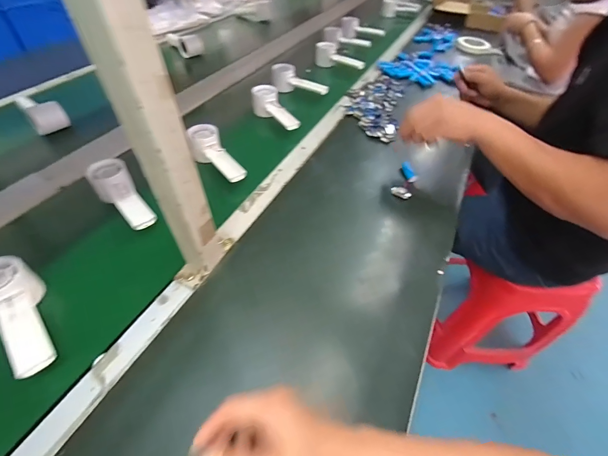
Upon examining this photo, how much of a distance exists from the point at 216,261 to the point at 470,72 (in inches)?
31.31

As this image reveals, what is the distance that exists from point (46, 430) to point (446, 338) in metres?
1.049

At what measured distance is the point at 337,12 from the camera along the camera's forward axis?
136.4 cm

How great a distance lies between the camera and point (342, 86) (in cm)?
92.6

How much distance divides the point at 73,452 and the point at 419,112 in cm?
64.6

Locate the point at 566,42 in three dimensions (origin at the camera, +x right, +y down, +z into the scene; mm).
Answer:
(856, -607, 997)

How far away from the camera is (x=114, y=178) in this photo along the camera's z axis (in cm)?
51.6

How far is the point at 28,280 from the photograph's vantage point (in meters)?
0.389

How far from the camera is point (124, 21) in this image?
230mm

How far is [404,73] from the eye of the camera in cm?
92.9

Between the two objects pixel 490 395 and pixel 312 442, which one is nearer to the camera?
pixel 312 442

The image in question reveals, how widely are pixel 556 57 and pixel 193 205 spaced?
134.2cm

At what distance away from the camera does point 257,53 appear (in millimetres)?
1061

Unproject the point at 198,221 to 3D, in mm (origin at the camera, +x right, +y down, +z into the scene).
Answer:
(-132, -8, 380)

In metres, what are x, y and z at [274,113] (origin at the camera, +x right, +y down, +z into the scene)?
(-0.067, -0.263, 0.697)

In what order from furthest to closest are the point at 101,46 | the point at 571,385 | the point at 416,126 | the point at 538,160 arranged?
the point at 571,385 > the point at 416,126 > the point at 538,160 > the point at 101,46

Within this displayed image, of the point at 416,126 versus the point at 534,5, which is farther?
the point at 534,5

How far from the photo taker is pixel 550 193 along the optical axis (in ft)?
1.517

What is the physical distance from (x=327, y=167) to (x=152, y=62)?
0.412 m

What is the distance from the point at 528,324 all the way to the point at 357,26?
1.275m

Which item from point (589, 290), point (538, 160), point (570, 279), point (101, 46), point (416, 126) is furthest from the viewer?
point (589, 290)

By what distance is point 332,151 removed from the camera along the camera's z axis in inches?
25.79

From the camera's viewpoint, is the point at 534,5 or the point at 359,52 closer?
the point at 359,52
